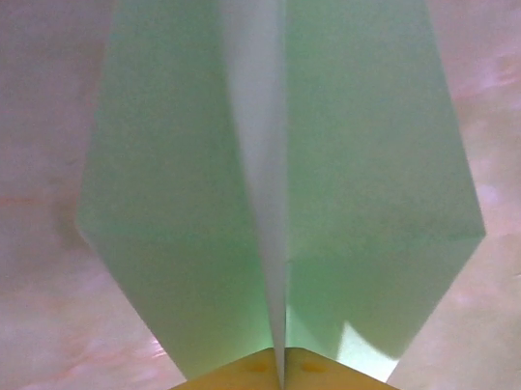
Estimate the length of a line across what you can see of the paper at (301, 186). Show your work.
Physical size ≈ 12.6 cm
Edges: (83, 186), (472, 186)
Apparent size = 472 − 83 = 389 px
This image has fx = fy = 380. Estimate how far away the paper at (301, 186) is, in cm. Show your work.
Distance from the camera = focal length × physical size / apparent size = 380 × 12.6 / 389 = 12.3 cm
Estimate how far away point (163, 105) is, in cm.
10.7
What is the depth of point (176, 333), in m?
0.13
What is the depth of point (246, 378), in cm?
7.4
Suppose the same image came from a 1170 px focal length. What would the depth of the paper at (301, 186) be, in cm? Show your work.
Distance from the camera = focal length × physical size / apparent size = 1170 × 12.6 / 389 = 37.9 cm
